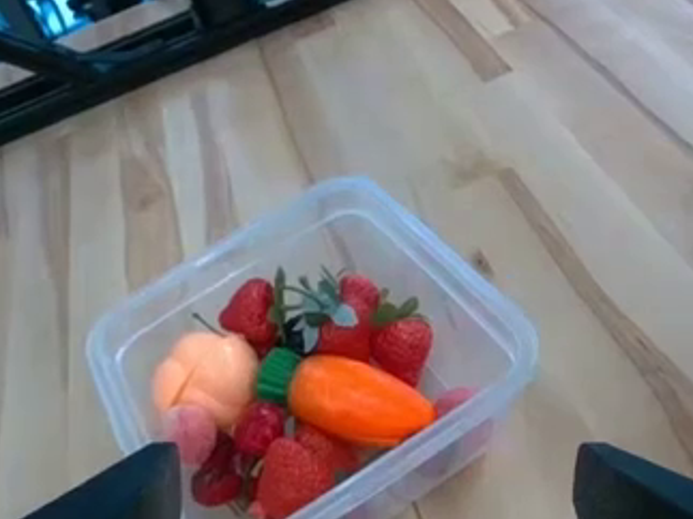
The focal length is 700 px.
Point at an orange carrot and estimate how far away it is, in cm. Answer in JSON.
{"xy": [342, 395], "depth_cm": 32.0}
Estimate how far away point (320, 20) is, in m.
0.62
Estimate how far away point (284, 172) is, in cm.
50.2
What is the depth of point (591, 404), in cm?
32.3
